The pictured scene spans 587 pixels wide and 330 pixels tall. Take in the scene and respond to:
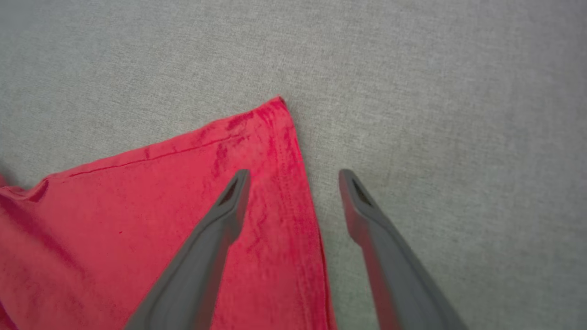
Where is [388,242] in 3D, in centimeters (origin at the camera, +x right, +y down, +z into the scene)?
(3.1, 2.6, 7.1)

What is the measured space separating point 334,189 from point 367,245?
63mm

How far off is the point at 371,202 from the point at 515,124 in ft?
0.42

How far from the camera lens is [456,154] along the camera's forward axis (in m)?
0.14

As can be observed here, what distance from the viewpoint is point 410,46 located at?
0.513 feet

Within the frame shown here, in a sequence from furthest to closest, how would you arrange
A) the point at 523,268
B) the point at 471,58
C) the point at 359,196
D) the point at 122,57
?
the point at 122,57
the point at 471,58
the point at 523,268
the point at 359,196

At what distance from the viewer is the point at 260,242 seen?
0.14m

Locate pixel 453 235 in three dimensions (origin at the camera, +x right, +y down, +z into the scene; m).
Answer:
(0.094, 0.043, 0.127)

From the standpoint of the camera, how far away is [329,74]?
15.7 centimetres

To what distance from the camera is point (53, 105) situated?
0.19m

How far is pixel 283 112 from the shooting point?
0.15m

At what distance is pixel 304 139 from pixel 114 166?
14.2 cm

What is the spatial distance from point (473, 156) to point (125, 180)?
0.23 metres

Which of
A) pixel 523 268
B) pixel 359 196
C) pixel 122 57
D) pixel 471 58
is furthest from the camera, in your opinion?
pixel 122 57

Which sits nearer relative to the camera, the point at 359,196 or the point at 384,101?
the point at 359,196

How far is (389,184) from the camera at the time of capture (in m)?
0.14

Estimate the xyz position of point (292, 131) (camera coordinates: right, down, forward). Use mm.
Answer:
(0, -20, 144)

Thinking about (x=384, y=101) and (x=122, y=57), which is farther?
(x=122, y=57)

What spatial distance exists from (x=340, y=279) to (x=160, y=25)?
0.24 meters

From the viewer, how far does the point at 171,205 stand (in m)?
0.15

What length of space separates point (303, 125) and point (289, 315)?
0.12 m

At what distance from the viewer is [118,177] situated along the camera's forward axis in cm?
15.9

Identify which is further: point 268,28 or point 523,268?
point 268,28
